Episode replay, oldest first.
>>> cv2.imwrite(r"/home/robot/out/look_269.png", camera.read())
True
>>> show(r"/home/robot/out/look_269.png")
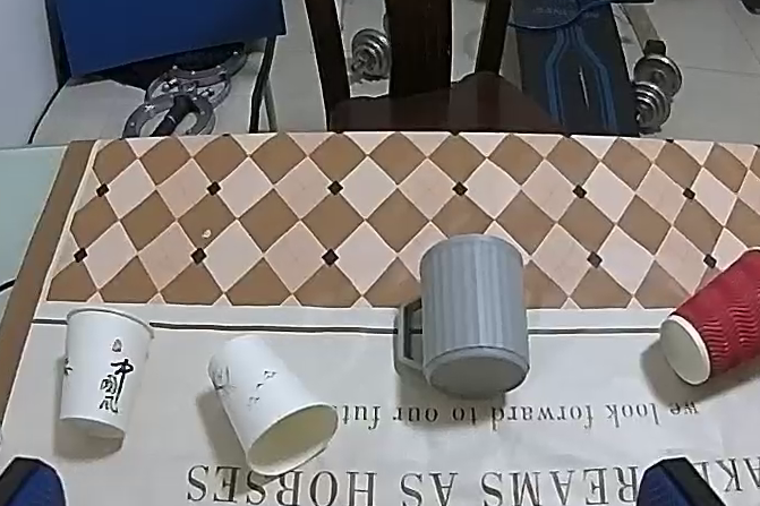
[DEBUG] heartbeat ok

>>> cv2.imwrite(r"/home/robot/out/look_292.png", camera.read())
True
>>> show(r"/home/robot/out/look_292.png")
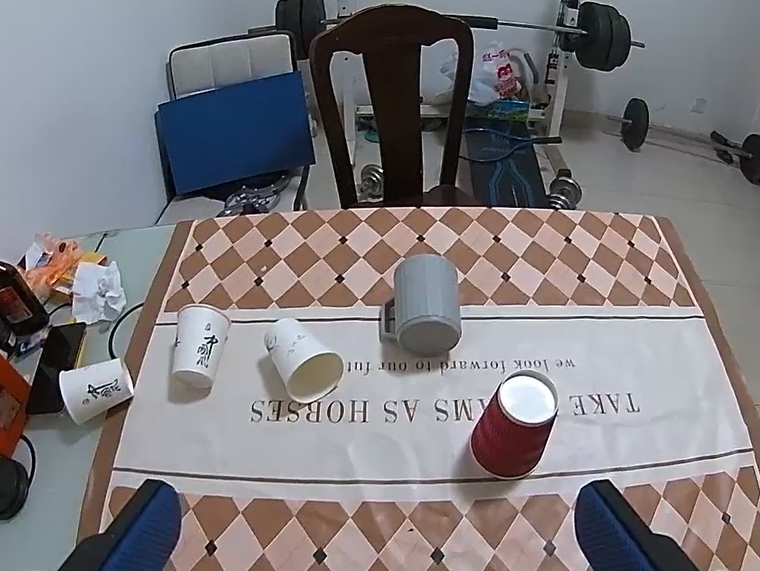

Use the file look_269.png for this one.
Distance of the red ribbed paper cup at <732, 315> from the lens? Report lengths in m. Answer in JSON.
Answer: {"value_m": 0.487}
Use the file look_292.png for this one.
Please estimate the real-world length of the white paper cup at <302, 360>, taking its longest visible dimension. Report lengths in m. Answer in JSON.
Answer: {"value_m": 0.102}
